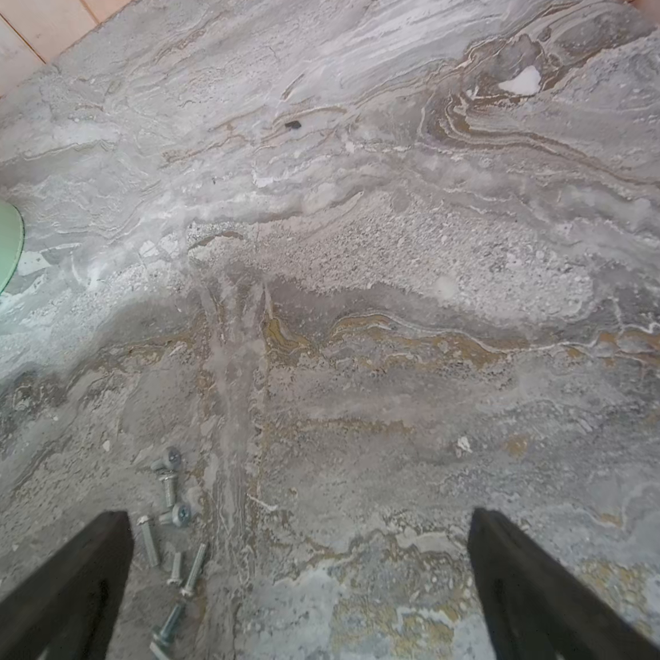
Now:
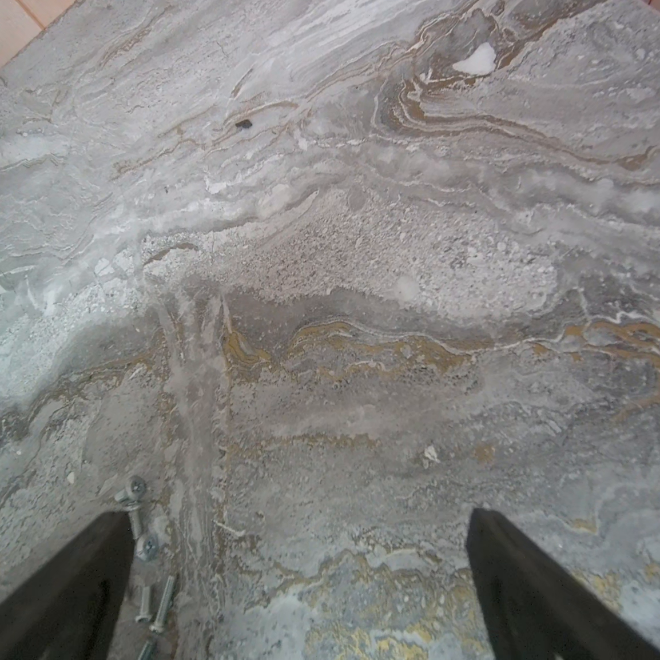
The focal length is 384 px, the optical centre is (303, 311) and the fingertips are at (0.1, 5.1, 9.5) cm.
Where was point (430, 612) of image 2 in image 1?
[457, 593]
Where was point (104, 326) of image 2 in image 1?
[147, 305]
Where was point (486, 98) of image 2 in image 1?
[530, 117]
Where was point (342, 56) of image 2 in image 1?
[391, 68]
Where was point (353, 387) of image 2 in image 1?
[389, 377]
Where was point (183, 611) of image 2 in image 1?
[213, 579]
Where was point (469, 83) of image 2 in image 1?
[514, 101]
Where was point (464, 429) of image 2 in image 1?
[497, 422]
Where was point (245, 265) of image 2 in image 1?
[289, 256]
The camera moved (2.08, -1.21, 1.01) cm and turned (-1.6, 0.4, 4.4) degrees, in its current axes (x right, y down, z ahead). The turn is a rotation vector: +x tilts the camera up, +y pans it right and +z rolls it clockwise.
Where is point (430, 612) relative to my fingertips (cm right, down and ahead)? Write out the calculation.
Match in image 1: (457, 593)
Lens distortion: small
Corrected for the turn = (457, 593) rotated by (1.6, -0.4, -4.4) degrees = (471, 564)
Parallax in y = 564 - 612 = -48 px
Pixels from centre = 564 - 311 = 253 px
Depth = (focal length * move down - pixels from centre * move ahead) / parallax = (384 * (-1.21) - 253 * 1.01) / (-48) = (-464.64 - 255.53) / (-48) = -720.17 / (-48) = 15.0 cm
Right of the camera ~ 5.0 cm
Down from the camera ~ 11.0 cm
Offset = (right, down, depth) - fingertips = (5.0, 11.0, 15.0) - (0.1, 5.1, 9.5) = (4.9, 5.9, 5.5) cm
Would closing now pinch that exact spot? no
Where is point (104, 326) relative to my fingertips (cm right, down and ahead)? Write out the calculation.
Match in image 1: (147, 305)
Lens distortion: small
Corrected for the turn = (147, 305) rotated by (1.6, -0.4, -4.4) degrees = (143, 306)
Parallax in x = 143 - 104 = 39 px
Pixels from centre = 143 - 303 = -160 px
Depth = (focal length * move right - pixels from centre * move ahead) / parallax = (384 * 2.08 - (-160) * 1.01) / 39 = (798.72 - (-161.6)) / 39 = 960.32 / 39 = 24.6 cm
Right of the camera = (x - centre x) * depth / focal length = (104 - 303) * 24.6 / 384 = -12.7 cm
Down from the camera = (y - centre y) * depth / focal length = (326 - 311) * 24.6 / 384 = 1.0 cm
Offset = (right, down, depth) - fingertips = (-12.7, 1.0, 24.6) - (0.1, 5.1, 9.5) = (-12.8, -4.1, 15.1) cm
Would closing now pinch that exact spot? no
